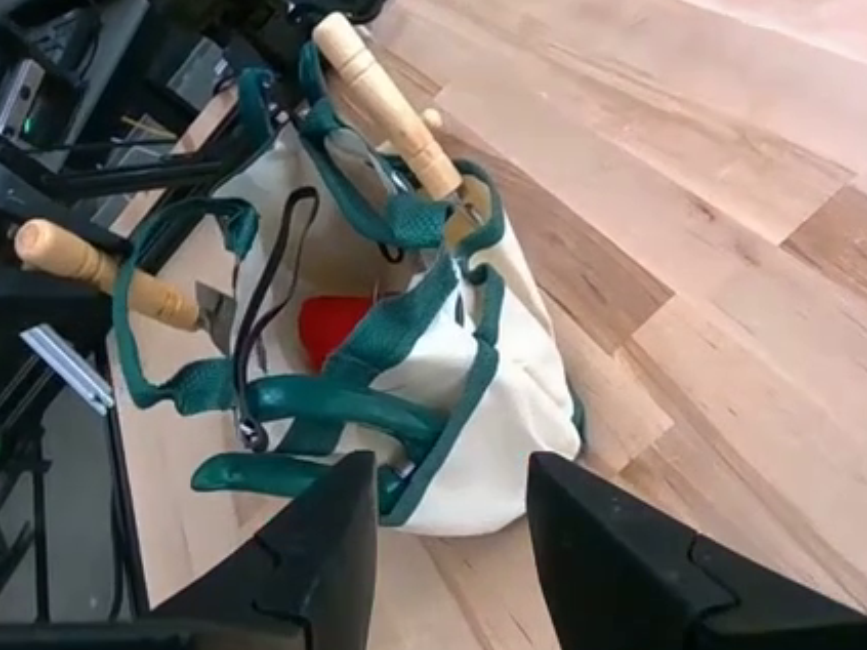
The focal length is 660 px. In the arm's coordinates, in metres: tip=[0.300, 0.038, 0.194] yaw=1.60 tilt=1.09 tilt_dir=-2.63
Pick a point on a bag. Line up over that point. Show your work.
Bag: pixel (439, 392)
Going straight down, the gripper lands at: (797, 628)
Error right in the picture ≈ -0.065 m
Error up in the picture ≈ 0.070 m
Picture right, in the arm's axes = (cos(yaw), sin(yaw)) = (cos(1.60), sin(1.60)) = (-0.029, 1.000)
Picture up, in the arm's axes = (-sin(yaw), cos(yaw)) = (-1.000, -0.029)
Move = error right × picture right + error up × picture up = -0.065 × (-0.029, 1.000) + 0.070 × (-1.000, -0.029) = (-0.068, -0.067) m
Goal = tip + move = (0.300, 0.038) + (-0.068, -0.067) = (0.232, -0.029) m
Distance to move = √((-0.068)² + (-0.067)²) = 0.095 m
Lined up before the move (within 0.02 m)? 0.095 ≥ 0.02, so no
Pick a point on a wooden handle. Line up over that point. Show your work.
Wooden handle: pixel (52, 249)
Going straight down, the gripper lands at: (797, 628)
Error right in the picture ≈ -0.154 m
Error up in the picture ≈ 0.116 m
Picture right, in the arm's axes = (cos(yaw), sin(yaw)) = (cos(1.60), sin(1.60)) = (-0.029, 1.000)
Picture up, in the arm's axes = (-sin(yaw), cos(yaw)) = (-1.000, -0.029)
Move = error right × picture right + error up × picture up = -0.154 × (-0.029, 1.000) + 0.116 × (-1.000, -0.029) = (-0.112, -0.157) m
Goal = tip + move = (0.300, 0.038) + (-0.112, -0.157) = (0.188, -0.119) m
Distance to move = √((-0.112)² + (-0.157)²) = 0.193 m
Lined up before the move (within 0.02 m)? 0.193 ≥ 0.02, so no
